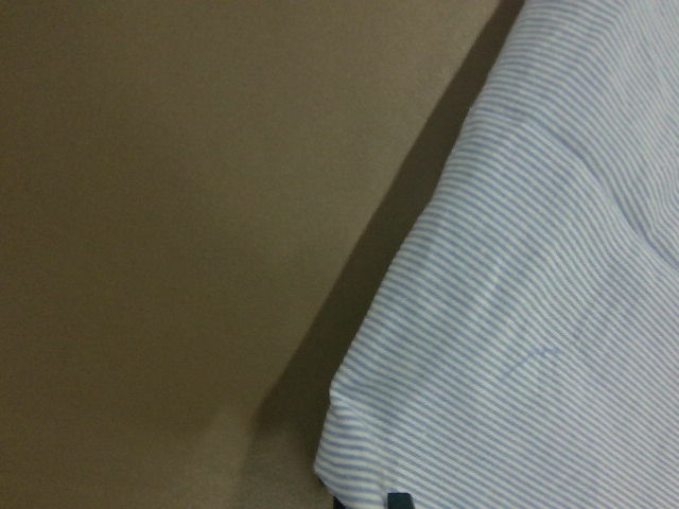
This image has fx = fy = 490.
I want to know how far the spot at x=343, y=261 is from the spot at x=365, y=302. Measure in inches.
0.6
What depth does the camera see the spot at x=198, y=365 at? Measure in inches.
5.6
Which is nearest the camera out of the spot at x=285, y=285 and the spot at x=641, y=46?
spot at x=285, y=285
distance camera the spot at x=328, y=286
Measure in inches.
6.1
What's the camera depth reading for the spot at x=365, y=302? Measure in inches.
6.3
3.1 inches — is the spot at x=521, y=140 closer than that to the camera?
no
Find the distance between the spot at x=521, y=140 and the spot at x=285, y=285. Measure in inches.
3.6
